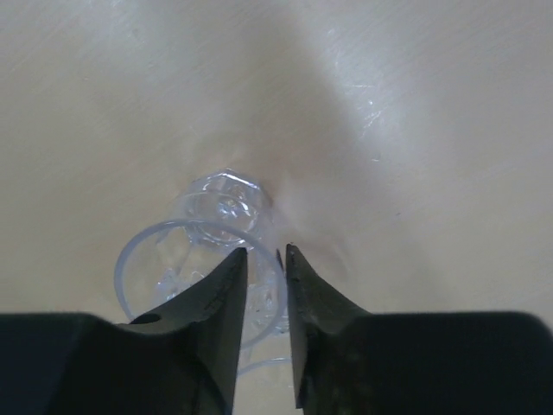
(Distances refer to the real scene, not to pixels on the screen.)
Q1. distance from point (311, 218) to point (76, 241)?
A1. 14.0 cm

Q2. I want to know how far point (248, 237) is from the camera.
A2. 19.2 cm

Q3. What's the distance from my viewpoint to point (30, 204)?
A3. 19.1 cm

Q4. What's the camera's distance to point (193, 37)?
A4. 15.1 cm

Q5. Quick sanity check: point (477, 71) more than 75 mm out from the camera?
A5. yes

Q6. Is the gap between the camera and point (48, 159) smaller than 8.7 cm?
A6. no

